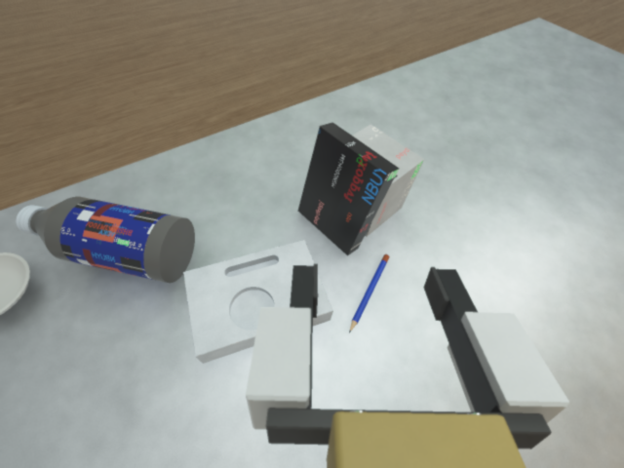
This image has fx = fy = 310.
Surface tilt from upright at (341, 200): 13°
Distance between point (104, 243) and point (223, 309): 12.4 cm
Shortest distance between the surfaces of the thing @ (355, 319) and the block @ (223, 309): 2.0 cm
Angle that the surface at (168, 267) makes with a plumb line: 0°
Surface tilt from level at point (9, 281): 0°
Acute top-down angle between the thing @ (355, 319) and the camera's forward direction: 25°
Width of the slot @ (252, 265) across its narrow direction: 1.2 cm
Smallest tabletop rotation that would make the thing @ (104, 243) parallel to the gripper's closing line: 11°
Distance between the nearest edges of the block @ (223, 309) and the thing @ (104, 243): 1.2 cm
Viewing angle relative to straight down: 34°
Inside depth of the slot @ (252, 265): 1.0 cm
